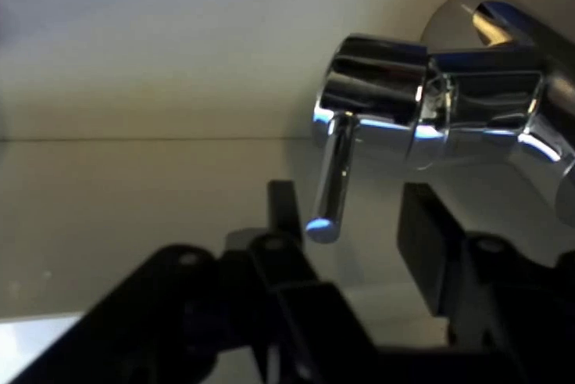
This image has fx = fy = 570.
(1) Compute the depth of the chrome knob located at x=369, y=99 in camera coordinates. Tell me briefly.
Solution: The camera is 20.6 centimetres from the chrome knob located at x=369, y=99.
